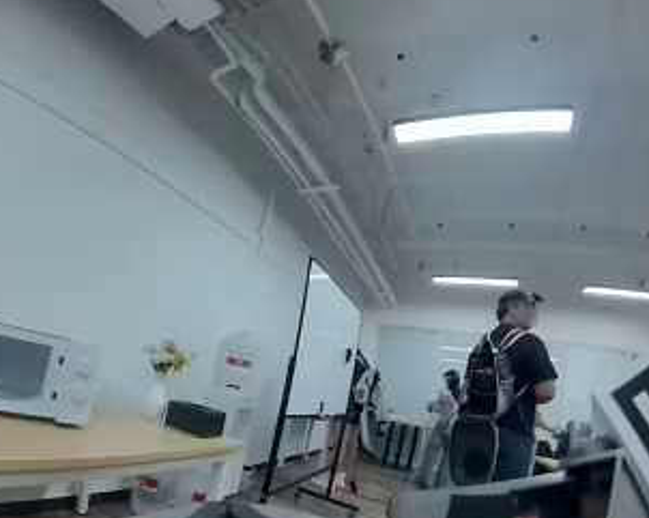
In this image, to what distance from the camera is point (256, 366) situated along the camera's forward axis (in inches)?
97.87

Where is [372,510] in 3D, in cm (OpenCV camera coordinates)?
(58.9, 222.7, 248.6)

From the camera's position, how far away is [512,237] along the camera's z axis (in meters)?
5.223

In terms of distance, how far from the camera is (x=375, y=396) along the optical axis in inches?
129.04

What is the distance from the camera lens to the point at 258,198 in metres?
3.164

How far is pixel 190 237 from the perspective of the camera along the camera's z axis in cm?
225.4

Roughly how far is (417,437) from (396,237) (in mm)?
3276

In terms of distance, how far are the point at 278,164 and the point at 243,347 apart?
2.041 meters

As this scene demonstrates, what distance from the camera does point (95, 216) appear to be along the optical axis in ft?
5.074

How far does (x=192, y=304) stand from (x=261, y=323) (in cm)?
97.3

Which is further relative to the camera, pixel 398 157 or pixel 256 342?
pixel 398 157

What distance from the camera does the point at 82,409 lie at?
65.5 centimetres

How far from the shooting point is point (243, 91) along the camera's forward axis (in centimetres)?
223.6

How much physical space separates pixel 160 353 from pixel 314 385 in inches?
44.20

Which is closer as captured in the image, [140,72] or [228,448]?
[228,448]

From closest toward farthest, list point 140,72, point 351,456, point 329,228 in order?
point 140,72, point 351,456, point 329,228

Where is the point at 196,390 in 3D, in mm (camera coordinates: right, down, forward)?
(-948, 987, 2190)

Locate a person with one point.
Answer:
(506, 409)
